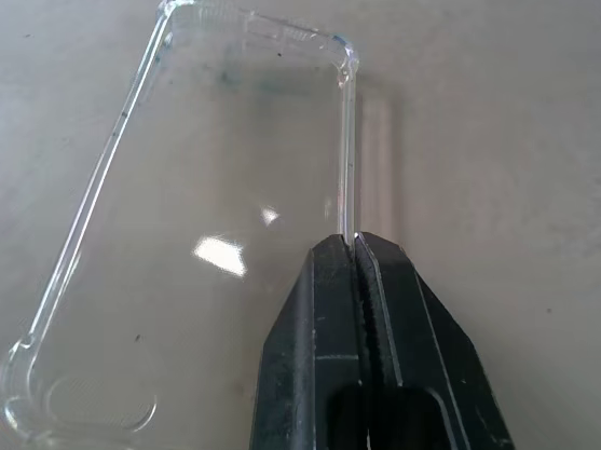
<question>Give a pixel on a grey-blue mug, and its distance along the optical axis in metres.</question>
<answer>I can't answer that: there isn't a grey-blue mug in the photo.</answer>
<question>Which one is more in the foreground, the case located at (215, 234) or the spot at pixel (391, 342)? Tell me briefly.</question>
<answer>The spot at pixel (391, 342) is nearer.</answer>
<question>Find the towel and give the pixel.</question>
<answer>I don't see any towel in this image.</answer>
